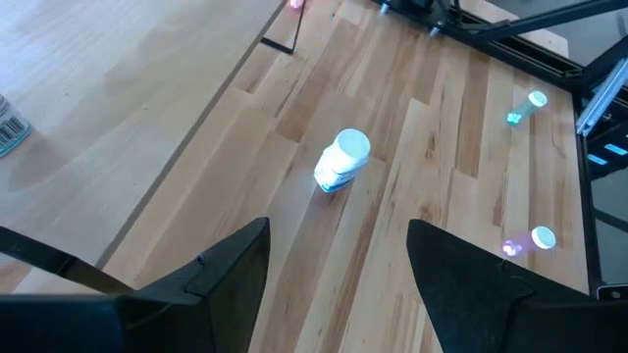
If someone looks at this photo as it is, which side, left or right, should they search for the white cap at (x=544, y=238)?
Right
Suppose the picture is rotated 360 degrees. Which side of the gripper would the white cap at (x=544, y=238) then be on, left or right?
Right
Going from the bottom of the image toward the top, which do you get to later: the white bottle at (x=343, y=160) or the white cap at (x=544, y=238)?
The white bottle
